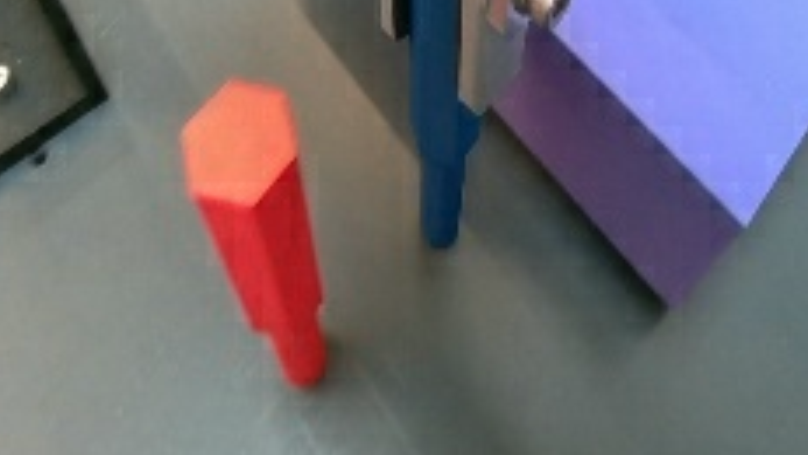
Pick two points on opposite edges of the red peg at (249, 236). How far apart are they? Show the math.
Actual span ≈ 2.0 cm
Edges: (213, 243), (310, 227)
Span in pixels = sqrt((310 - 213)^2 + (243 - 227)^2) = 98 px
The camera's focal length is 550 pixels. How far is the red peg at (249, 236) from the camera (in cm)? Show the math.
Distance from the camera = focal length * actual span / span in pixels = 550 * 2.0 / 98 = 11.2 cm
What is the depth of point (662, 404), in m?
0.187
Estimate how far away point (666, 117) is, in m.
0.170
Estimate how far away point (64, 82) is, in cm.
22.2
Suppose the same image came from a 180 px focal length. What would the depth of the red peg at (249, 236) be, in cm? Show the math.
Distance from the camera = focal length * actual span / span in pixels = 180 * 2.0 / 98 = 3.7 cm
